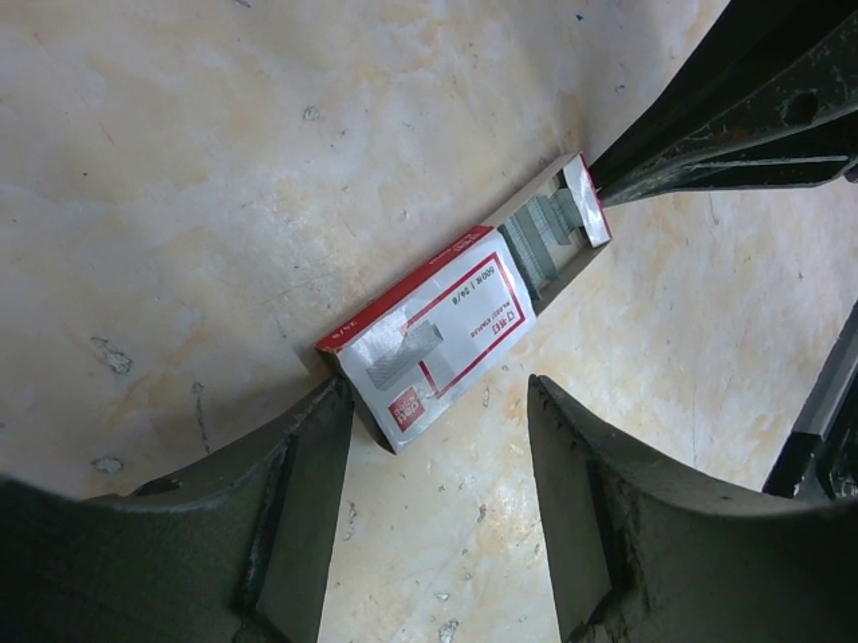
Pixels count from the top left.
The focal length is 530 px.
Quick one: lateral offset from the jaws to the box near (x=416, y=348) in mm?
Left: 7 mm
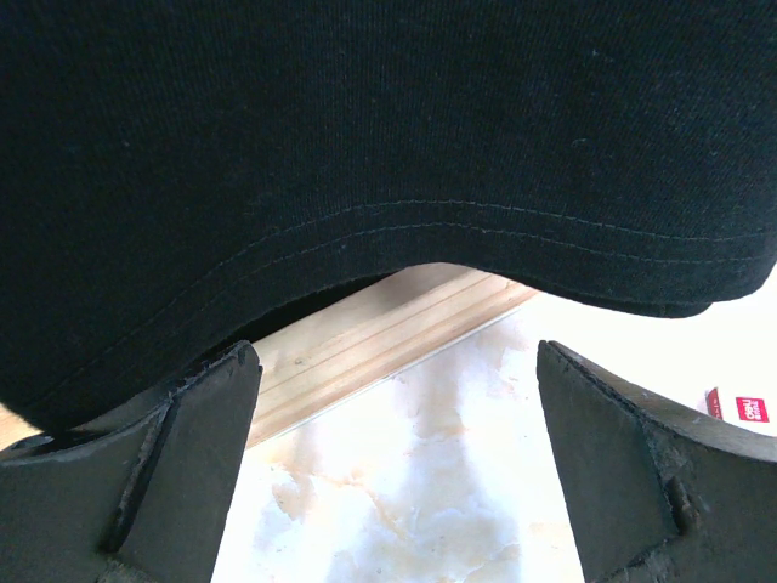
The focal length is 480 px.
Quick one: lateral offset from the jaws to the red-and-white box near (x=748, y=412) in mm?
Right: 142 mm
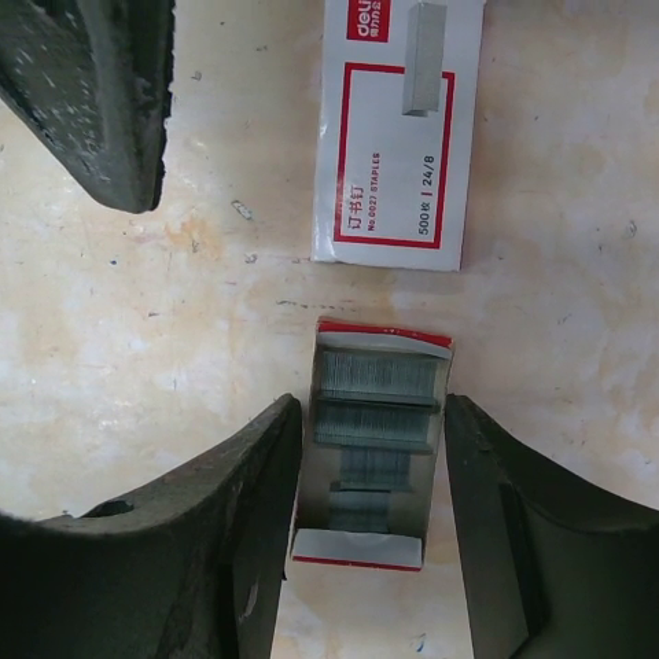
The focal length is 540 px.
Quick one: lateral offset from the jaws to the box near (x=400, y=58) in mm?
Right: 7 mm
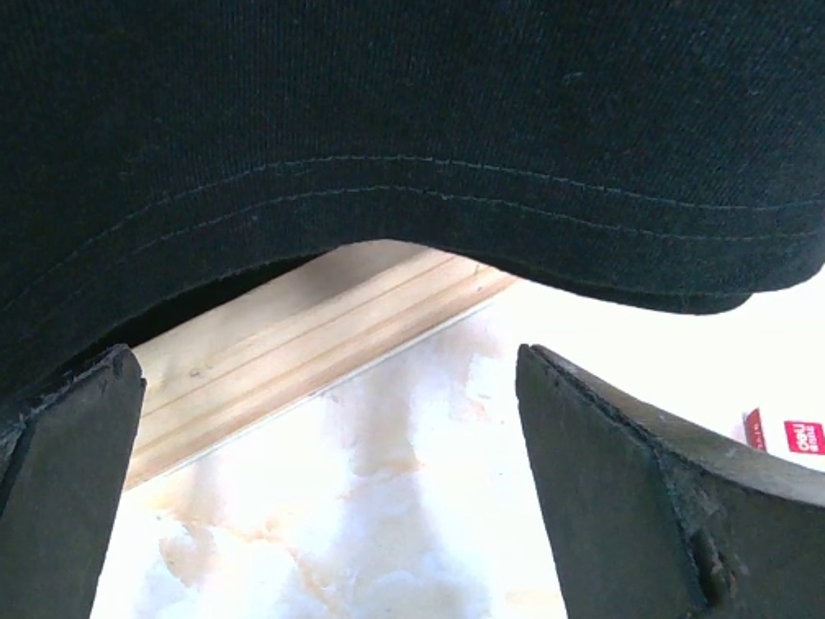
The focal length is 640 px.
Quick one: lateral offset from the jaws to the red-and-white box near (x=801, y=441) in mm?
Right: 141 mm
